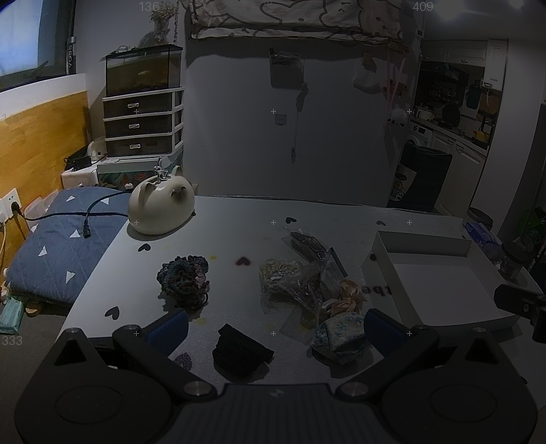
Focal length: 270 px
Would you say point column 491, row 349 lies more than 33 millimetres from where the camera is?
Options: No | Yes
Yes
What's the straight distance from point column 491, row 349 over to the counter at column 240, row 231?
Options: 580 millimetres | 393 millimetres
580 millimetres
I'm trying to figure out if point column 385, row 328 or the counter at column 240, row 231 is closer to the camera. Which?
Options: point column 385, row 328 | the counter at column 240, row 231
point column 385, row 328
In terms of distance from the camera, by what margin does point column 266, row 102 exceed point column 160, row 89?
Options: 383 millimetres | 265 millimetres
265 millimetres
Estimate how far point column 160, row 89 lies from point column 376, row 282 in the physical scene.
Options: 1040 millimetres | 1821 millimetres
1040 millimetres
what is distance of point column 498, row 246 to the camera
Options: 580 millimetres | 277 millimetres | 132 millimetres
580 millimetres
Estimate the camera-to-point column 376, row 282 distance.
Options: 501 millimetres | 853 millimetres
501 millimetres
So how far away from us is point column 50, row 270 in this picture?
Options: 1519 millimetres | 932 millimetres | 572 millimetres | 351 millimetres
572 millimetres
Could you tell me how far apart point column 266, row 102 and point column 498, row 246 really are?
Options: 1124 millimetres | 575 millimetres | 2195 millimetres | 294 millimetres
1124 millimetres
